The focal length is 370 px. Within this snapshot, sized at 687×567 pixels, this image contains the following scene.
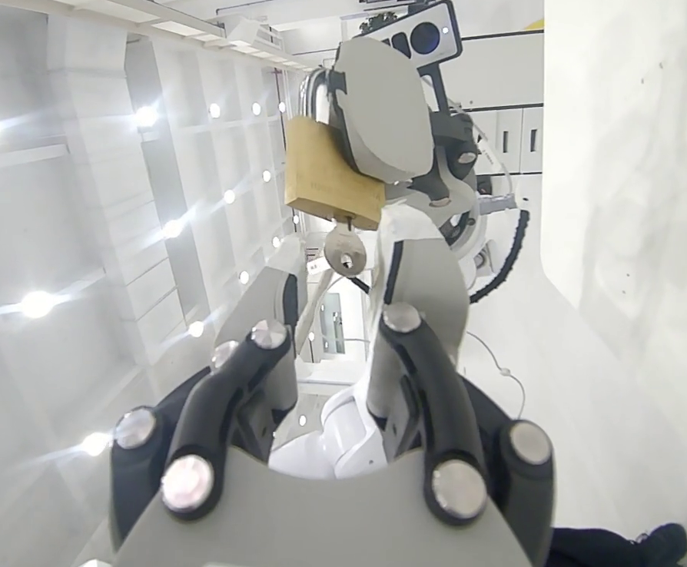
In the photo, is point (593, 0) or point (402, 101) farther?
point (593, 0)

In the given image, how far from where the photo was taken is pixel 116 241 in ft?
11.611

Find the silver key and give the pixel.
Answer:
(345, 250)

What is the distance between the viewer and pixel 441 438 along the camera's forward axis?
69 mm

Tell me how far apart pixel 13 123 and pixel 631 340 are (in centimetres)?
402.6

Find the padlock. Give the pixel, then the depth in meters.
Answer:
[326,175], 0.125 meters

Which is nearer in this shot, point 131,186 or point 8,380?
point 8,380

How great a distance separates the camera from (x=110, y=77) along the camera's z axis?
321.8 centimetres

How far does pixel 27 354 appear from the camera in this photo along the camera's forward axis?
3042 millimetres

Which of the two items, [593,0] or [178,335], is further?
[178,335]

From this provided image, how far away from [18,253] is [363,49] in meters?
3.890

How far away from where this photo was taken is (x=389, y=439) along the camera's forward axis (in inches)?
3.52

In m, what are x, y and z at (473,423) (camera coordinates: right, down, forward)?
(0.025, 0.026, 0.074)

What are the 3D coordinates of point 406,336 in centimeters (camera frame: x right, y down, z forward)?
(1.6, 1.2, 8.8)

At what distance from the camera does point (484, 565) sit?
2.22 inches

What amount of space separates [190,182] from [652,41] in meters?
4.734

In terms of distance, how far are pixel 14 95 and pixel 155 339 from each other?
2759mm

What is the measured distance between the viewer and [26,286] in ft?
9.706

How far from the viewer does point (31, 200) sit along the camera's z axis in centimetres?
288.2
